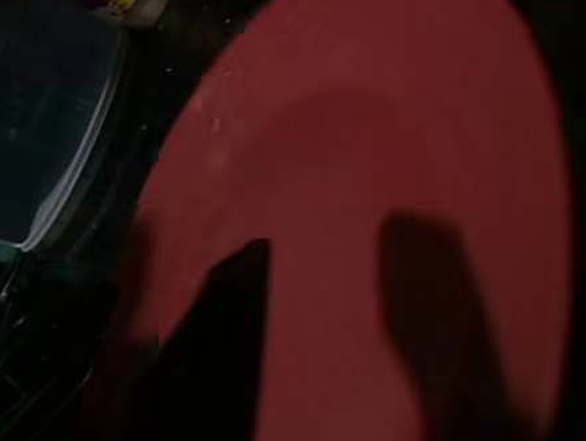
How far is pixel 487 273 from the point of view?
0.293 feet

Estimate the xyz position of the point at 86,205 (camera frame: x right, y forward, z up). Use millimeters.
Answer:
(-180, 481, 15)

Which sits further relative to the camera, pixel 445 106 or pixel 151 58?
pixel 151 58

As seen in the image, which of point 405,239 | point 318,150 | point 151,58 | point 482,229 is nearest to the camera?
point 482,229

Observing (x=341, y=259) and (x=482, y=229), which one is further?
(x=341, y=259)

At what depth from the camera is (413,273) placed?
11.4 cm

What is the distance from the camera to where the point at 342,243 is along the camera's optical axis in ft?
0.48

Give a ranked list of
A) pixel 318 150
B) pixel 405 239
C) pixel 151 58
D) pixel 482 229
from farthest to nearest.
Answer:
pixel 151 58 → pixel 318 150 → pixel 405 239 → pixel 482 229

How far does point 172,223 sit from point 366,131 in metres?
0.11

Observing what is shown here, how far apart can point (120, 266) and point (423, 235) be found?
16.5cm

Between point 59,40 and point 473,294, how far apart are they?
0.48 meters

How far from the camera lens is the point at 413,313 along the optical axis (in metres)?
0.11

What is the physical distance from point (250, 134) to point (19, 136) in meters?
0.35

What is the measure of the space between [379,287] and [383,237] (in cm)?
1.2

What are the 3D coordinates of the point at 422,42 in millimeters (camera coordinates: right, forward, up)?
(35, 140, 48)

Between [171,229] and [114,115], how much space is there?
0.28 metres

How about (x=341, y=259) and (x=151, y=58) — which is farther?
(x=151, y=58)

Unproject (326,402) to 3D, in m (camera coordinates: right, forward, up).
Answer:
(0.008, 0.132, -0.043)

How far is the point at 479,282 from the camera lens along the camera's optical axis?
89 millimetres

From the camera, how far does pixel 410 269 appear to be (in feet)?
0.38

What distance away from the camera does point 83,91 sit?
0.48m

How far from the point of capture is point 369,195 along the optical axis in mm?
139

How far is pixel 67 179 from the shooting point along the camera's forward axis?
470mm
